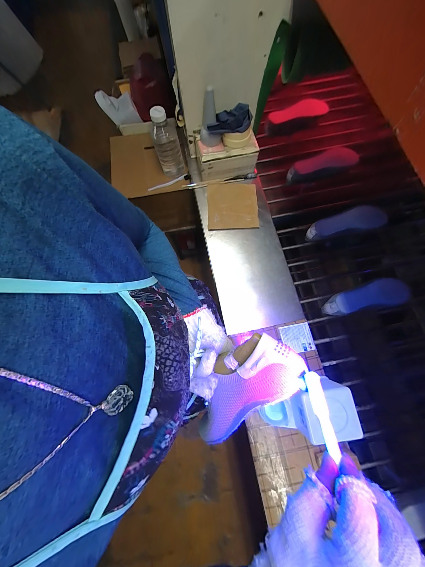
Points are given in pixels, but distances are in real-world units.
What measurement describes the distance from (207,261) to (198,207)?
77.1 centimetres

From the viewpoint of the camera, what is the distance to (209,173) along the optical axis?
65.9 cm

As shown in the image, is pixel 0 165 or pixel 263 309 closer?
pixel 0 165

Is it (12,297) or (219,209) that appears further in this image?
(219,209)

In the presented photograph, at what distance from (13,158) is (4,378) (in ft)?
0.383

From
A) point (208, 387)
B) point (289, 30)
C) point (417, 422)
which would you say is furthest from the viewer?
point (417, 422)

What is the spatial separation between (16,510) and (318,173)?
0.991 m

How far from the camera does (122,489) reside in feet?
0.485

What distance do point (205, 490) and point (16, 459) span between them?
1543 mm

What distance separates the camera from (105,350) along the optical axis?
0.471 ft

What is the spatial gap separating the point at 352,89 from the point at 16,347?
1.458 m

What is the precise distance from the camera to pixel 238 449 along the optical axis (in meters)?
1.149

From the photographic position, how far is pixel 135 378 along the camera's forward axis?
0.555 feet

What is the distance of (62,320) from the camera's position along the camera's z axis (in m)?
0.122

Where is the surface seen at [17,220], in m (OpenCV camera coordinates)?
(-0.111, -0.036, 0.108)

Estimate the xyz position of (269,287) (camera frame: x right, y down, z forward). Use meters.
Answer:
(0.177, 0.011, 0.584)

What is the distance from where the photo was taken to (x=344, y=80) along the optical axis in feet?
2.927

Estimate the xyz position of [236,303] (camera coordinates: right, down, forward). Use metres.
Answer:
(0.074, 0.061, 0.589)

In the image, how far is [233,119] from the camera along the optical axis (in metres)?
0.551

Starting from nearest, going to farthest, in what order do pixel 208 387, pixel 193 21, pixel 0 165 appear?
pixel 0 165
pixel 208 387
pixel 193 21

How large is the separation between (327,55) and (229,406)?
2.456 feet

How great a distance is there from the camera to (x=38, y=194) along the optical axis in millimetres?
115
